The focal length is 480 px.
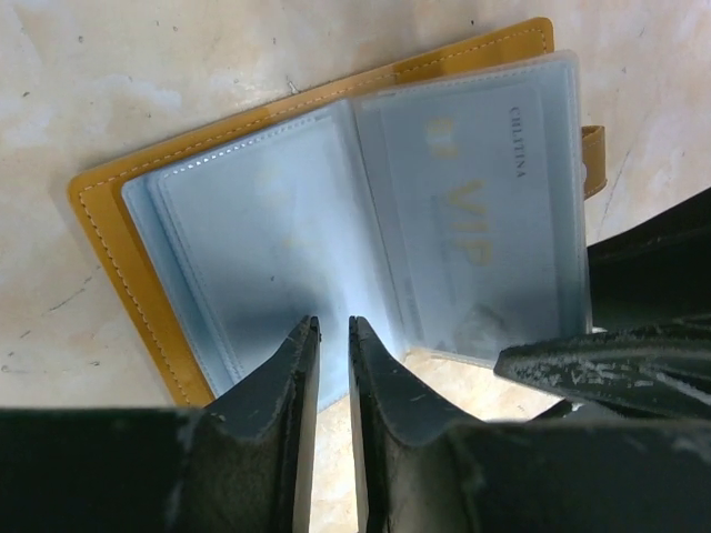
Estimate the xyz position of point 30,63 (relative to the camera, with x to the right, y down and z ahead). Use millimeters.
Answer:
(-76, -47, 107)

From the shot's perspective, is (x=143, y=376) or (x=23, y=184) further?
(x=143, y=376)

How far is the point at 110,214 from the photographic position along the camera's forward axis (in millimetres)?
119

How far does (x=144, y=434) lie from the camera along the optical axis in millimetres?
32

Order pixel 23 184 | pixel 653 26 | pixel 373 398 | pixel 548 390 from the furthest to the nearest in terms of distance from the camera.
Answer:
pixel 653 26 > pixel 548 390 > pixel 23 184 > pixel 373 398

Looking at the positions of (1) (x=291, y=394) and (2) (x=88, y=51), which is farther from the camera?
(2) (x=88, y=51)

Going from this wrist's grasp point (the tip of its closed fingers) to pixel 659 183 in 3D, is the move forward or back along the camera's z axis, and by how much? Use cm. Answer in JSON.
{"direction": "forward", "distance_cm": 10.2}

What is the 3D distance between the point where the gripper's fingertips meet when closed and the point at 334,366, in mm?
20

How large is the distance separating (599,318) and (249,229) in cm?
10.8

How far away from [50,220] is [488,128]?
0.11m

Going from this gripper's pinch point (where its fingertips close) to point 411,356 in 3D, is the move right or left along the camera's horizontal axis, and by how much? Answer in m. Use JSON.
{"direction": "right", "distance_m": 0.029}

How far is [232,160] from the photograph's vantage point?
126 mm

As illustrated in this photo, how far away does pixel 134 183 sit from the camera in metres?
0.12

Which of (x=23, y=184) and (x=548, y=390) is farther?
(x=548, y=390)

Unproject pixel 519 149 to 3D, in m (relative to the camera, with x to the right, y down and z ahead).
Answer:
(0.039, -0.028, 0.118)

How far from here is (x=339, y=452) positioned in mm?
186

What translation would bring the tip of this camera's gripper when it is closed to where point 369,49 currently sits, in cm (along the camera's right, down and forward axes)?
(1.2, -8.7, 0.1)

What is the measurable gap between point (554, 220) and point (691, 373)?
0.05 metres

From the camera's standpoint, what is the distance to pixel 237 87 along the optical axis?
0.13 metres

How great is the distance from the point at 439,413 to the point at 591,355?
6.3 cm

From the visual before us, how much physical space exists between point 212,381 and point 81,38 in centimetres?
9.7

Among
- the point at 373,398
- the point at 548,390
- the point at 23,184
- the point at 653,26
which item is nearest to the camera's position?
the point at 373,398

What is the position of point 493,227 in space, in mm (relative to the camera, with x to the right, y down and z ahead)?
(37, -11, 132)

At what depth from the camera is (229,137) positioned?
0.435 feet

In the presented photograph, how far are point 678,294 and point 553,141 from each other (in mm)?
61

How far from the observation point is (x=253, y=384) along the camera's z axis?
0.300 feet

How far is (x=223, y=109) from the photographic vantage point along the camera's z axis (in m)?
0.13
